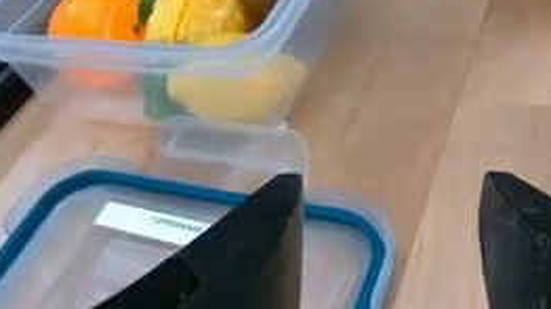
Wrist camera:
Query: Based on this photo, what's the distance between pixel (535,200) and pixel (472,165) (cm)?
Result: 19.0
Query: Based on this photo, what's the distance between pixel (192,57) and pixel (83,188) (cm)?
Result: 9.6
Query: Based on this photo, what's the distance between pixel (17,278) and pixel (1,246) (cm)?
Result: 2.6
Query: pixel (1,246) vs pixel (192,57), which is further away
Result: pixel (1,246)
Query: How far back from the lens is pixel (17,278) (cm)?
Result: 29.2
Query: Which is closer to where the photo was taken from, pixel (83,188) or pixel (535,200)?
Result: pixel (535,200)
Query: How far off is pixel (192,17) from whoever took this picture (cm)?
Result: 33.2
